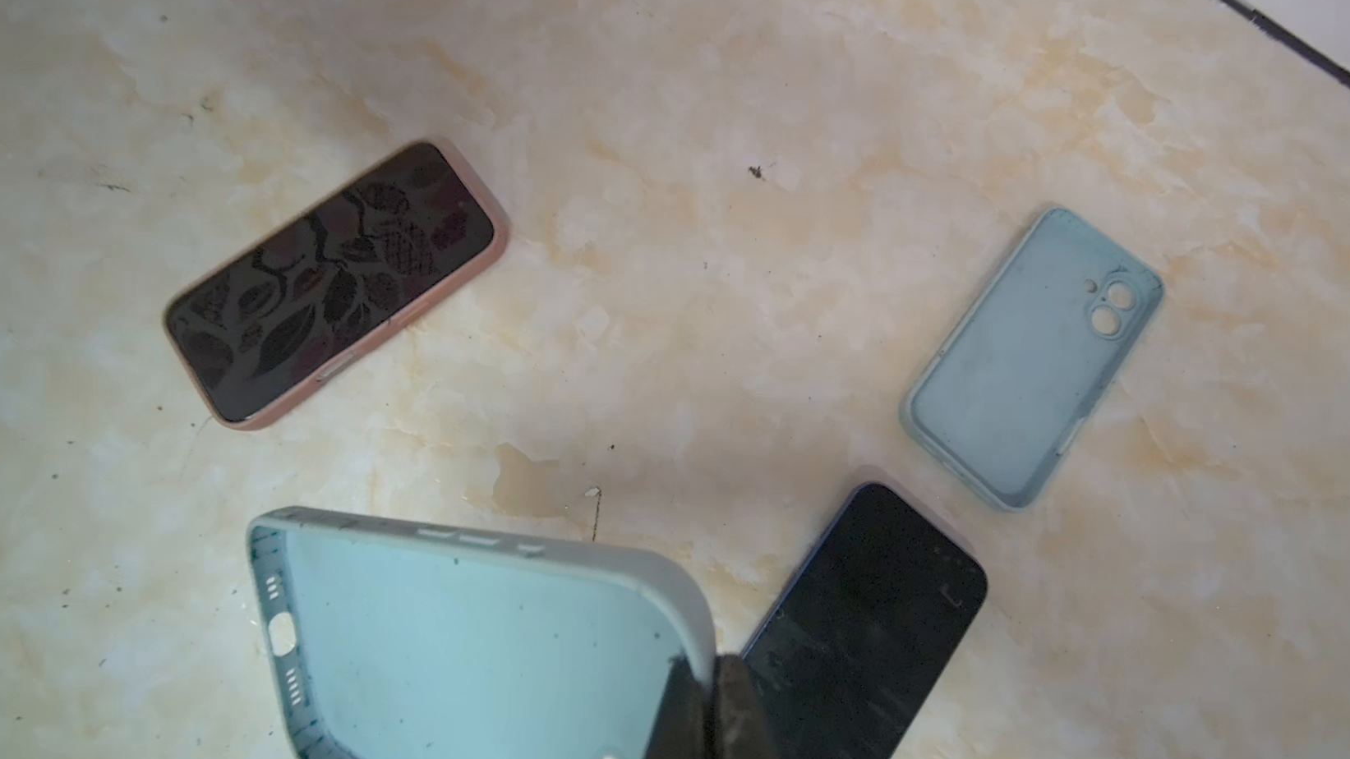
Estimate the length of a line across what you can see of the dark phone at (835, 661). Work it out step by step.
Physical size ~ 7.2 cm
Endpoints: (766, 619), (916, 712)
Size in pixels = sqrt((916 - 766)**2 + (712 - 619)**2) = 176 px
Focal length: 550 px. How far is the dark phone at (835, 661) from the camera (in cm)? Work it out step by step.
Depth = focal length * physical size / size in pixels = 550 * 7.2 / 176 = 22.5 cm
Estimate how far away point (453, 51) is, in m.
0.312
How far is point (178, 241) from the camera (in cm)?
27.6
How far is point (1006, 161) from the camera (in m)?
0.314
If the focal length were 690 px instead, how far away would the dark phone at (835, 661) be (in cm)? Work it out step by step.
Depth = focal length * physical size / size in pixels = 690 * 7.2 / 176 = 28.2 cm
